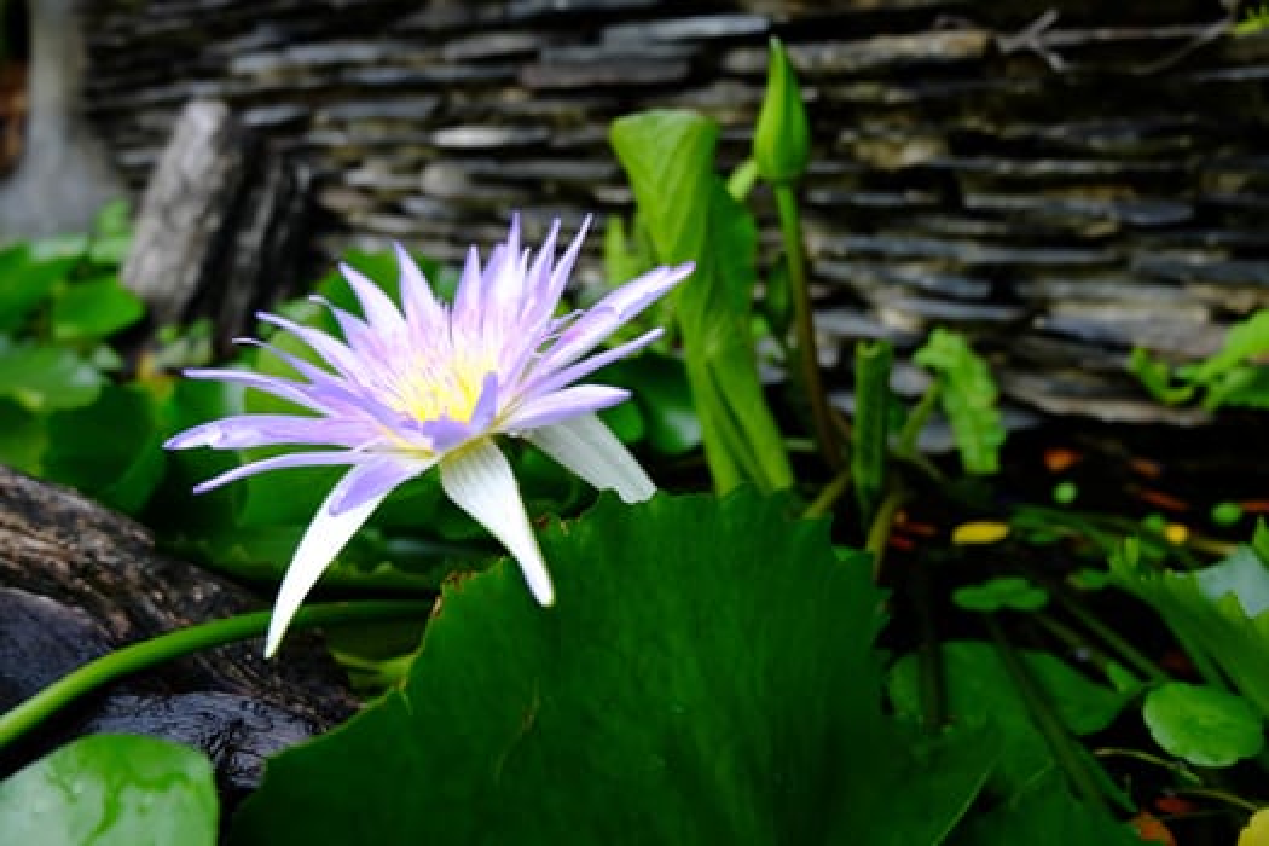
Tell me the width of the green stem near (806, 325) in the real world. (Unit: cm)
0.7 centimetres.
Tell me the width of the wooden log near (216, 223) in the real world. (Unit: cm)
10.0 centimetres.
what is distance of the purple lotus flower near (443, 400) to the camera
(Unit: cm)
39.9 centimetres.
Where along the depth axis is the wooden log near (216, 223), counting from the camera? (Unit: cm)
104.2 centimetres.
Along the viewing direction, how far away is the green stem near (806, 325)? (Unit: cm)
59.2 centimetres.
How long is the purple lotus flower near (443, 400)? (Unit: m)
0.121 metres.
